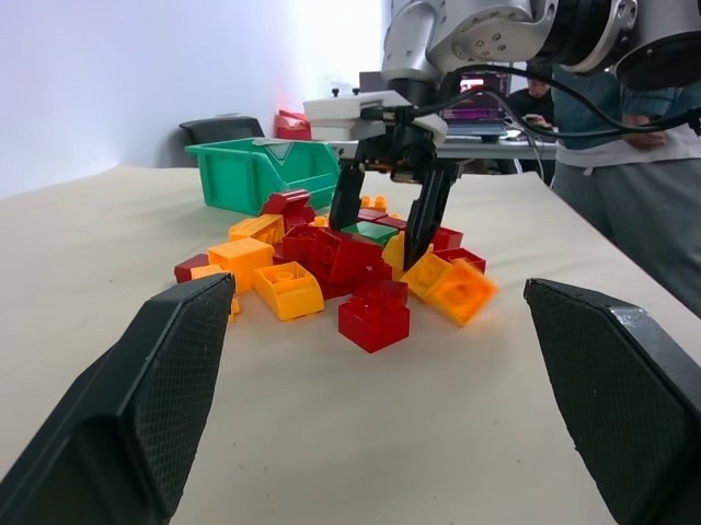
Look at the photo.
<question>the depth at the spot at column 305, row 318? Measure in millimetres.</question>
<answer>292 millimetres</answer>
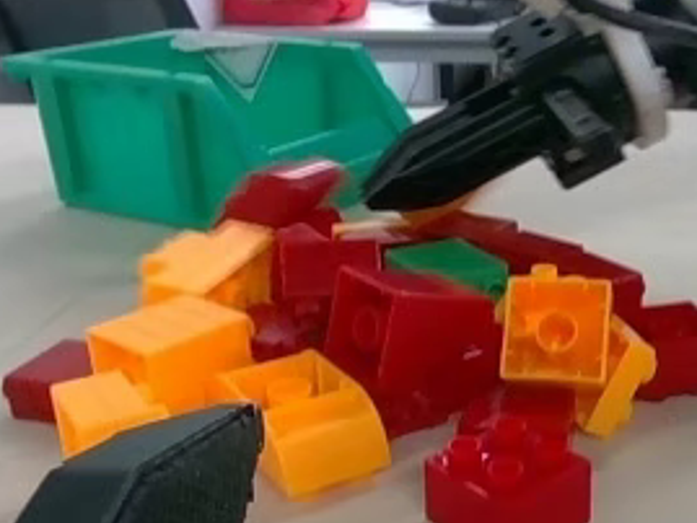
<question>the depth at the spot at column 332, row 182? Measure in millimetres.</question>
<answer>395 millimetres</answer>
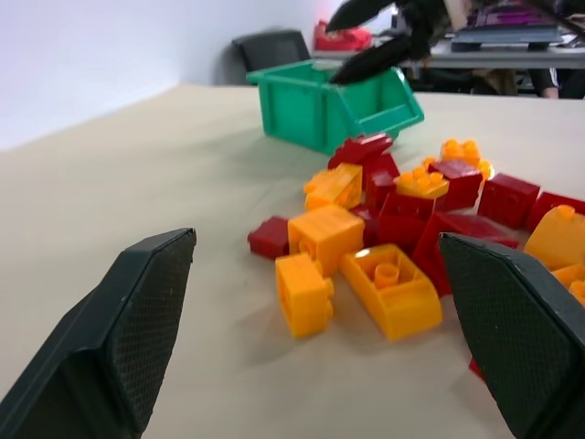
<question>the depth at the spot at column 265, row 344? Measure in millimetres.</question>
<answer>191 millimetres</answer>
